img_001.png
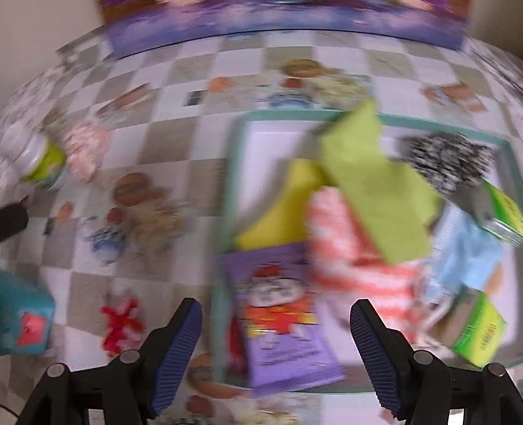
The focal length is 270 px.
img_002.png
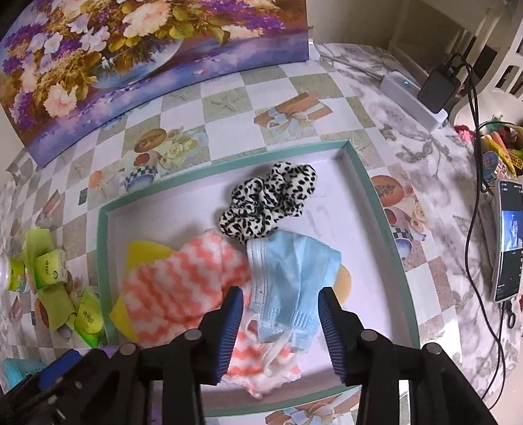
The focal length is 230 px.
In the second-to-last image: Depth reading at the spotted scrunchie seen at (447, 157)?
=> 19.9 centimetres
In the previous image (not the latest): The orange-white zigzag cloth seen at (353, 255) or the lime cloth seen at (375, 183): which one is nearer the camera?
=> The orange-white zigzag cloth
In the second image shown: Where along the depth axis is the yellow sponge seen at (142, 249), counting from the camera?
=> 18.6 centimetres
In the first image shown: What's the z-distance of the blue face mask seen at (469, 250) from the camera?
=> 16.5 centimetres
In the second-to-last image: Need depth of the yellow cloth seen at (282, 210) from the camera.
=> 19.8 centimetres
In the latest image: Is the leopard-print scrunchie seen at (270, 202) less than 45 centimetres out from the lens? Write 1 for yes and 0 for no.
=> 1
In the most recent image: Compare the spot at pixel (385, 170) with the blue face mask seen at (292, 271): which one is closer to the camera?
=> The blue face mask seen at (292, 271)
